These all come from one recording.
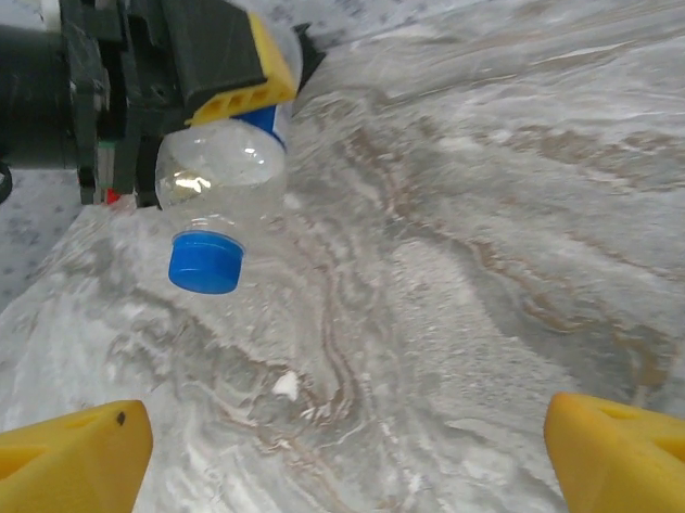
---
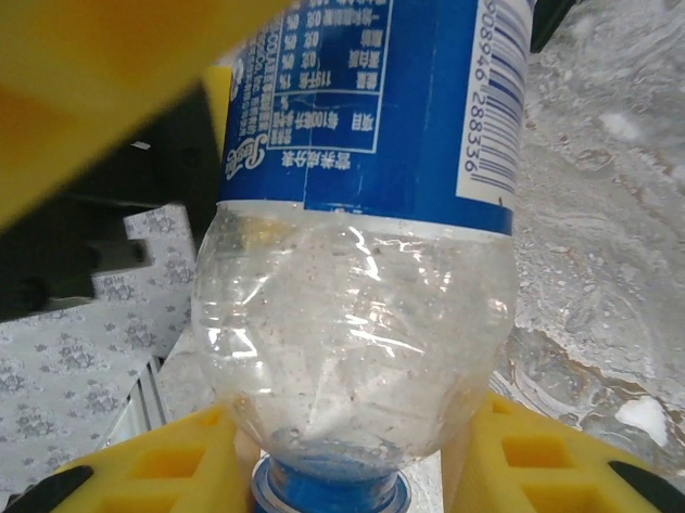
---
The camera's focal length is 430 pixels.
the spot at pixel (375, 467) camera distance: 0.07 metres
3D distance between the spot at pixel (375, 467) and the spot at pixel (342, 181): 0.05 metres
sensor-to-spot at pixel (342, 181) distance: 0.07 metres
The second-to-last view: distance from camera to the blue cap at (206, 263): 0.18 metres
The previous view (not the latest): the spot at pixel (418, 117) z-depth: 0.37 metres
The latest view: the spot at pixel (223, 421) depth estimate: 0.08 metres
